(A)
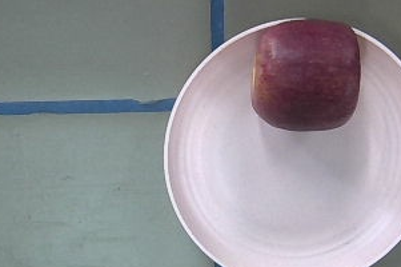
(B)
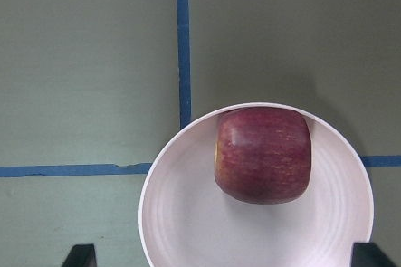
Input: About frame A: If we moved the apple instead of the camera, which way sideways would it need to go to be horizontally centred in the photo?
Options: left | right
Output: left
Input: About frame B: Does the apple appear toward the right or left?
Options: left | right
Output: right
